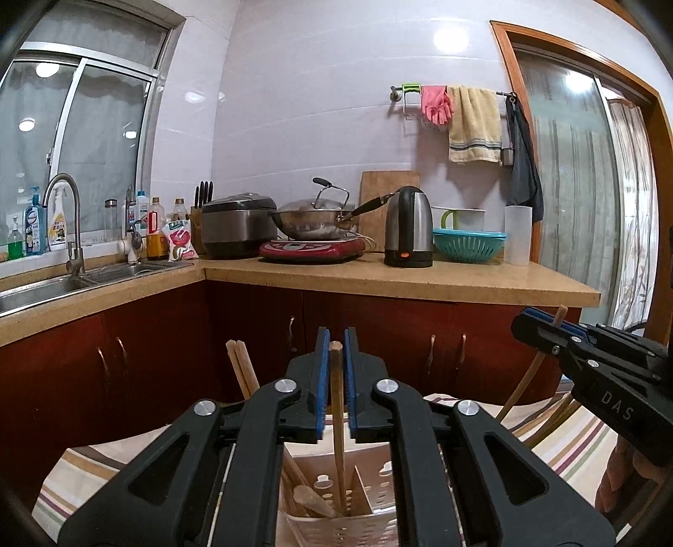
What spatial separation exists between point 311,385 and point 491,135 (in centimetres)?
112.2

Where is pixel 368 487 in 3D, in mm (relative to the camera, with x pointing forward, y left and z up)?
(175, -28, -197)

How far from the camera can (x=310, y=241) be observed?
0.801m

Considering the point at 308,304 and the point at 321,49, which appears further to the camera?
the point at 321,49

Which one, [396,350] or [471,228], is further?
[471,228]

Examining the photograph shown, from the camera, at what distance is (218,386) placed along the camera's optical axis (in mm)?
797

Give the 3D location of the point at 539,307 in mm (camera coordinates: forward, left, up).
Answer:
(454, -459, -81)

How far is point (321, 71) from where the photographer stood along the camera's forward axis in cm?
106.2

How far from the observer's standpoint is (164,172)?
1062 mm

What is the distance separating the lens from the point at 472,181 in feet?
3.093

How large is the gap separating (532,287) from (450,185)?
25.69 inches

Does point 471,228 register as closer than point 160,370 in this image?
No

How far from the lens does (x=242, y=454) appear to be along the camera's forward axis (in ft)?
0.156

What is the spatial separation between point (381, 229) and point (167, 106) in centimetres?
132.3

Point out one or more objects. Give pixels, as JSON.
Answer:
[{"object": "white perforated holder", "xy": [341, 497]}, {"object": "thin wooden stick", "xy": [337, 421]}, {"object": "striped cloth", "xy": [581, 442]}]

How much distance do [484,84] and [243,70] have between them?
1.400m

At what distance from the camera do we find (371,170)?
1.082 metres

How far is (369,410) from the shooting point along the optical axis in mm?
68
